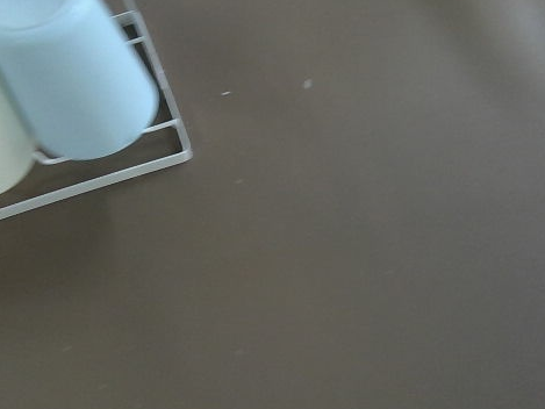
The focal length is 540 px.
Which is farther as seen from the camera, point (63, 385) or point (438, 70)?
point (438, 70)

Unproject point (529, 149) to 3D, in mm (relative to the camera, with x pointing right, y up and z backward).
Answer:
(185, 40, -400)

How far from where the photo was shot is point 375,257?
0.37m

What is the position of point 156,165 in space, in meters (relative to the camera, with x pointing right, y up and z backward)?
(-0.083, 0.028, -0.383)

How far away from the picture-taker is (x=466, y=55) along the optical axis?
0.42 meters

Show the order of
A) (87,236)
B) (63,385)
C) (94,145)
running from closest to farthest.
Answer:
(94,145), (63,385), (87,236)

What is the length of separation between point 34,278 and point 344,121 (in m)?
0.25

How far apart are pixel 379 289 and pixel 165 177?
168 millimetres

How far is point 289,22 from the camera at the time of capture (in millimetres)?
430

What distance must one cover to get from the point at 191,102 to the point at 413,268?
20.0 centimetres

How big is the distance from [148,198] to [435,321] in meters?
0.21

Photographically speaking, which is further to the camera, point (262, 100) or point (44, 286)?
point (262, 100)

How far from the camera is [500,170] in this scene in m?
0.40

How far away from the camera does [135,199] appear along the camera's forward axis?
38.1cm

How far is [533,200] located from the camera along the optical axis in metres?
0.39

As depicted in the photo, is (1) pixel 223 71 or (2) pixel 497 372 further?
(1) pixel 223 71

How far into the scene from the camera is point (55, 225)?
374mm

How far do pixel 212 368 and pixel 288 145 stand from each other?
164mm

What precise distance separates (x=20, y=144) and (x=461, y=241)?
0.29 metres

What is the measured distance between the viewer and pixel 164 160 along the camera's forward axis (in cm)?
38.1

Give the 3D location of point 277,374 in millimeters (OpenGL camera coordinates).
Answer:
(3, -108, -348)

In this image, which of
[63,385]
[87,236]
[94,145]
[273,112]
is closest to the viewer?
[94,145]

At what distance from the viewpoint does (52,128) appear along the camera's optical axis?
0.28 m
